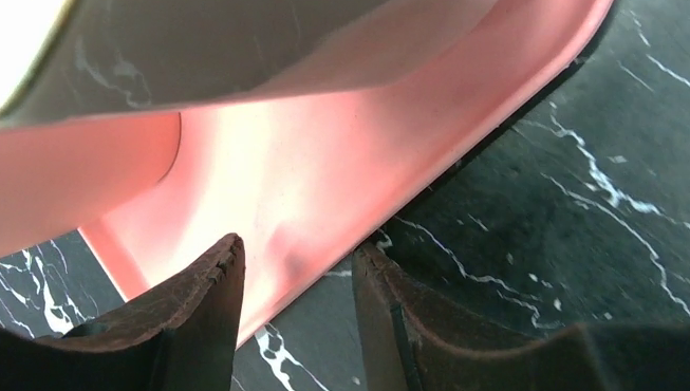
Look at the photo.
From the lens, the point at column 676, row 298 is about 115 millimetres away.
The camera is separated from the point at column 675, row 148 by 108 millimetres.
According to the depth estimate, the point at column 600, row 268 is 121 millimetres from the camera.
